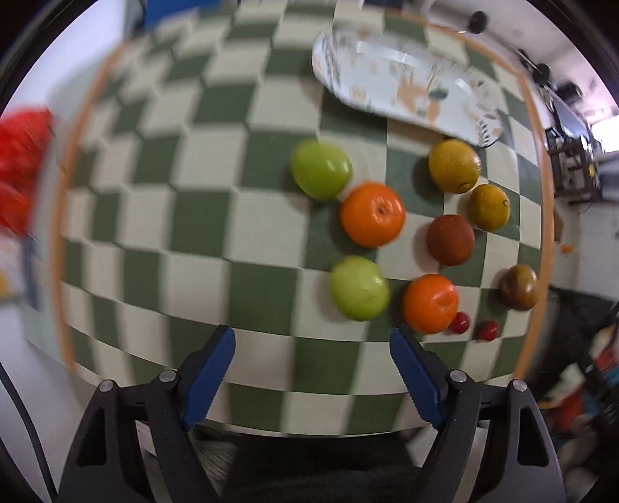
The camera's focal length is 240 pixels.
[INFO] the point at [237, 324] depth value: 243 mm.
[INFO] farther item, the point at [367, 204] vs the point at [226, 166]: The point at [226, 166].
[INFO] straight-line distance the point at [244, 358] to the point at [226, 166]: 214 mm.
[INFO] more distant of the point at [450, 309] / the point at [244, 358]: The point at [244, 358].
